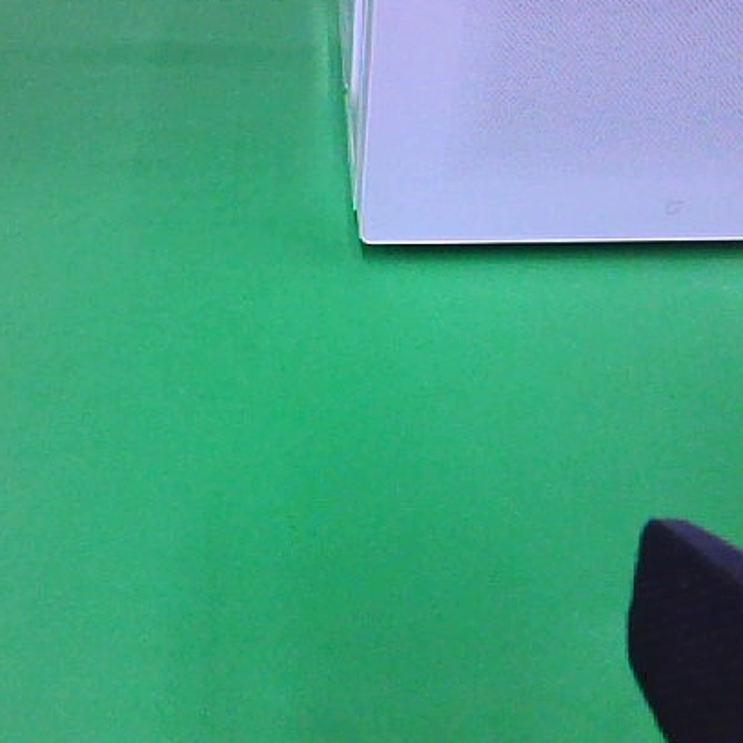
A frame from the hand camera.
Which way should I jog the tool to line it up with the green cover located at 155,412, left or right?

left

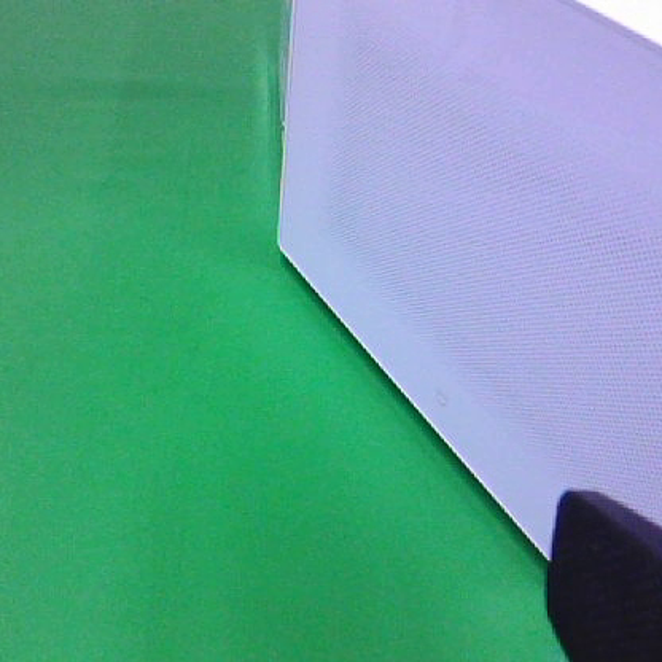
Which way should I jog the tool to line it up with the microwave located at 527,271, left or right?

right

